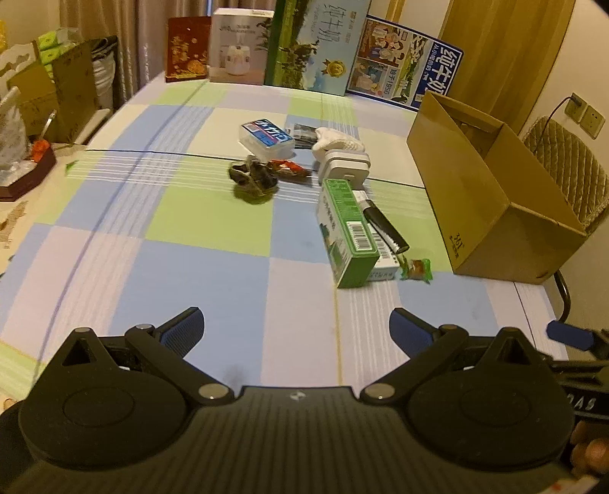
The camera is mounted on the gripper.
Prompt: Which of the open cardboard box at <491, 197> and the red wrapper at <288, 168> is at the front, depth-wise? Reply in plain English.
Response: Between the open cardboard box at <491, 197> and the red wrapper at <288, 168>, the one that comes first in depth is the open cardboard box.

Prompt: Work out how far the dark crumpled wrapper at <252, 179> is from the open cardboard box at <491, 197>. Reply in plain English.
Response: The actual distance between the dark crumpled wrapper at <252, 179> and the open cardboard box at <491, 197> is close to 287mm.

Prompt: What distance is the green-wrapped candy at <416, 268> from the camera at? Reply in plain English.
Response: Measured from the camera, the green-wrapped candy at <416, 268> is 314mm away.

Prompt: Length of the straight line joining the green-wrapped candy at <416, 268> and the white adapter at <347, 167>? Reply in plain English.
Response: The real-world distance between the green-wrapped candy at <416, 268> and the white adapter at <347, 167> is approximately 160mm.

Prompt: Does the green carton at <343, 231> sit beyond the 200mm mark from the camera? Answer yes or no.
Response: Yes

